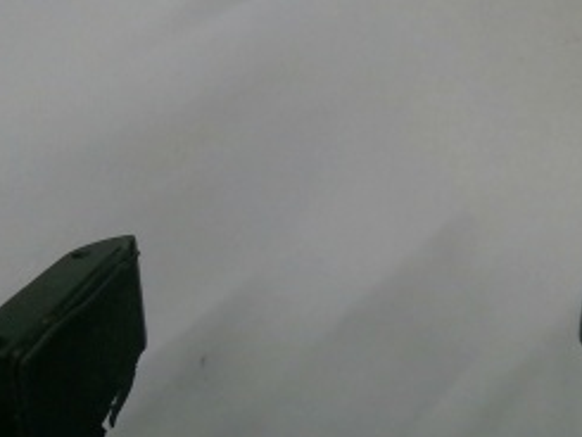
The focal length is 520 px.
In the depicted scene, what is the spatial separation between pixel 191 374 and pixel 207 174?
0.177ft

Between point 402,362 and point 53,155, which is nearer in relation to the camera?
point 402,362

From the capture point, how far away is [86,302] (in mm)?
74

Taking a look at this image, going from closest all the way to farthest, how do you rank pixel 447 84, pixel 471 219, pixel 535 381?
pixel 535 381
pixel 471 219
pixel 447 84

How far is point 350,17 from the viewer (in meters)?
0.173

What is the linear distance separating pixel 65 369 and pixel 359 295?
7.4 cm

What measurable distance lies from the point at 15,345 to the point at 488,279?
0.348 feet

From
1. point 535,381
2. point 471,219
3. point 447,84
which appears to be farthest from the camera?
point 447,84

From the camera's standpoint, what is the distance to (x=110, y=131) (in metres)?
0.150

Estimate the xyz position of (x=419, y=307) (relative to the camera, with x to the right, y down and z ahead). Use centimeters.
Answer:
(3.1, 2.2, 12.4)

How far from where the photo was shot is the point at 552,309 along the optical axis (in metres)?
0.124

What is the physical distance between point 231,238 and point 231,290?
14 millimetres

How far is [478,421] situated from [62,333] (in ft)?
0.293

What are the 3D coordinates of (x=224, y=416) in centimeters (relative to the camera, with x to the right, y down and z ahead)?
(-1.5, 4.4, 11.3)

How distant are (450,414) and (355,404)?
21mm

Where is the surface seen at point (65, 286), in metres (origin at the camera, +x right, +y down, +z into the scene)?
(-0.032, 0.010, 0.074)

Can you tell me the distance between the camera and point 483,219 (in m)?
0.136

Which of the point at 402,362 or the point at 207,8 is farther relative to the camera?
the point at 207,8

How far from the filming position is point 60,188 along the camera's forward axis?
5.53 inches

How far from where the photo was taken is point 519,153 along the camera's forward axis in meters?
0.146

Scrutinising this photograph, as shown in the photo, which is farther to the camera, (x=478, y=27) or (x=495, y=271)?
(x=478, y=27)

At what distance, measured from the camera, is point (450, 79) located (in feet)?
0.525

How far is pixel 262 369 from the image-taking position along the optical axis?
0.118m
